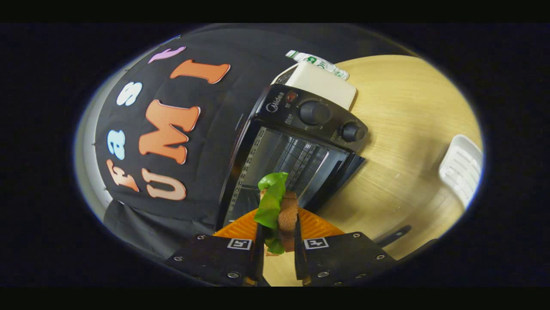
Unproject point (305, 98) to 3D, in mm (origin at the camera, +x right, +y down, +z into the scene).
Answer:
(32, -87, 153)

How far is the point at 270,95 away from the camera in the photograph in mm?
141

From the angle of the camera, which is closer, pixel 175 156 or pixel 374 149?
pixel 374 149

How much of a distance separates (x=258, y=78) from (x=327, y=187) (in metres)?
0.656

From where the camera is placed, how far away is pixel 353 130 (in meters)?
0.179

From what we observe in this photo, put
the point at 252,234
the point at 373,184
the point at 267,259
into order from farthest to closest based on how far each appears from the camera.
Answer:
the point at 267,259, the point at 373,184, the point at 252,234

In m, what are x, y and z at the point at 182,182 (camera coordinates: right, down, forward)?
(-0.612, 0.160, 0.734)

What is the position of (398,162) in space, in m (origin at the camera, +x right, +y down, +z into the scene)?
(0.191, 0.003, 0.164)

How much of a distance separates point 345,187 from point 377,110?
195 millimetres

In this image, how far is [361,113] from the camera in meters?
0.252

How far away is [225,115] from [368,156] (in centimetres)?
65.3

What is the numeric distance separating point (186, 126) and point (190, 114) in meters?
0.078

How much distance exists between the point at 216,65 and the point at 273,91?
63.8 cm

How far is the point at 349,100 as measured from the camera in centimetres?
26.4

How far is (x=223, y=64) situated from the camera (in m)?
0.491

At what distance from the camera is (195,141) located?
2.132ft

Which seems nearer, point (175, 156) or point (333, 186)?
point (333, 186)

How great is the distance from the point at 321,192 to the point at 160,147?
0.828m

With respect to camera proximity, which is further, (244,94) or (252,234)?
(244,94)

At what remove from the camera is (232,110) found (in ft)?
2.093

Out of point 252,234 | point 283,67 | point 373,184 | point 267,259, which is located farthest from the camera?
point 283,67

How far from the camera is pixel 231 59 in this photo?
487 millimetres

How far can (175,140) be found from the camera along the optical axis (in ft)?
1.983
